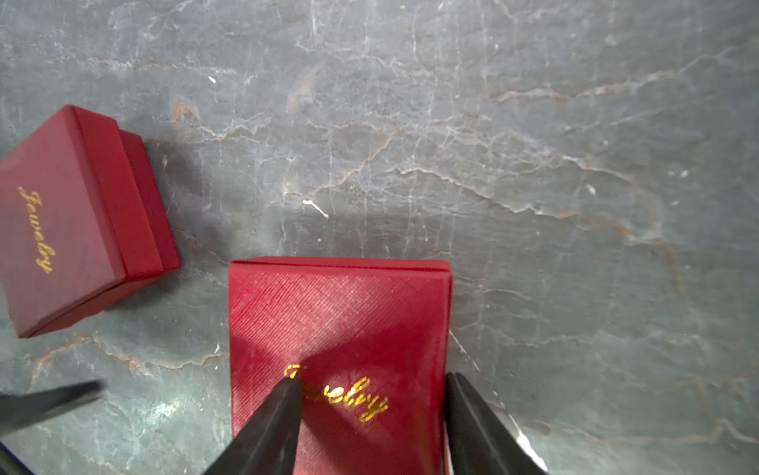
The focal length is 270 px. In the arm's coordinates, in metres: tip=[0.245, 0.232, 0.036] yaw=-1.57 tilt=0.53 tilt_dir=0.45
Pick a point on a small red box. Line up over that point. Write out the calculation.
Small red box: pixel (344, 322)
Spot straight below the gripper: (373, 388)
Gap right in the picture: about -0.007 m
Gap up in the picture: about 0.025 m
Picture right, in the arm's axes = (cos(yaw), sin(yaw)) = (cos(-1.57), sin(-1.57)) = (0.001, -1.000)
Picture up, in the arm's axes = (-sin(yaw), cos(yaw)) = (1.000, 0.001)
Move = gap right * picture right + gap up * picture up = -0.007 * (0.001, -1.000) + 0.025 * (1.000, 0.001) = (0.025, 0.007) m
Target = tip + move = (0.245, 0.232) + (0.025, 0.007) = (0.270, 0.239) m
Length of the move = sqrt(0.025^2 + 0.007^2) = 0.026 m
Lined up before moving (within 0.02 m)? 0.026 >= 0.02, so no
